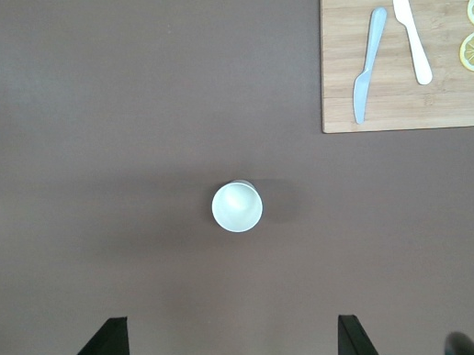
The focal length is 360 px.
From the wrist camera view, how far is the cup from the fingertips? 16.6 inches
